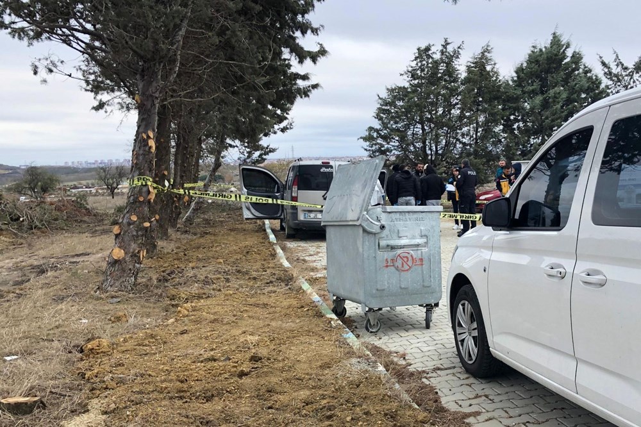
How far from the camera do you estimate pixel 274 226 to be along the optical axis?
19.3 m

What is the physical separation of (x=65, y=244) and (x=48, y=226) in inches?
210

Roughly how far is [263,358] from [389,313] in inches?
99.5

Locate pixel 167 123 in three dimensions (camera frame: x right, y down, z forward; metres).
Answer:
(-3.73, -2.20, 12.05)

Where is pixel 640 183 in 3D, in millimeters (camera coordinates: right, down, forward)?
(1598, -149, 2473)

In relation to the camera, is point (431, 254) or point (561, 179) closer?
point (561, 179)

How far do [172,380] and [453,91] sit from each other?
26.4 metres

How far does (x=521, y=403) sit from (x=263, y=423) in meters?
1.96

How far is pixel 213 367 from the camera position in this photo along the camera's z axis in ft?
13.8

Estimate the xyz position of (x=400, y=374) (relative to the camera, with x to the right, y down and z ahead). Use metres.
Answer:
(0.70, 1.39, 4.28)

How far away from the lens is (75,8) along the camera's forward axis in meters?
7.95

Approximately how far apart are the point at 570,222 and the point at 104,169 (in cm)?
3927

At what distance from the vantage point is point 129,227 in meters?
7.63

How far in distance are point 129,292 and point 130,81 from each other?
448 centimetres

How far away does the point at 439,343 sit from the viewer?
5.25 metres

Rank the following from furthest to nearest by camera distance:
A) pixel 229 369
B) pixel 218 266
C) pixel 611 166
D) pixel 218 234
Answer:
pixel 218 234 → pixel 218 266 → pixel 229 369 → pixel 611 166

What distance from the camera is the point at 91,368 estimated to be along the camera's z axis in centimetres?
420

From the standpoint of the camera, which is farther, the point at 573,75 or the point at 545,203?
the point at 573,75

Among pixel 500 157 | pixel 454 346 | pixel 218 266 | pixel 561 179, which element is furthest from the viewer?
pixel 500 157

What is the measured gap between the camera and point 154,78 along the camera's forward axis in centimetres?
809

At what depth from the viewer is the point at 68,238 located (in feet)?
51.1

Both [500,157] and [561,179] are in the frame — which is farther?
[500,157]

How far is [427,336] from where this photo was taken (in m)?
5.50
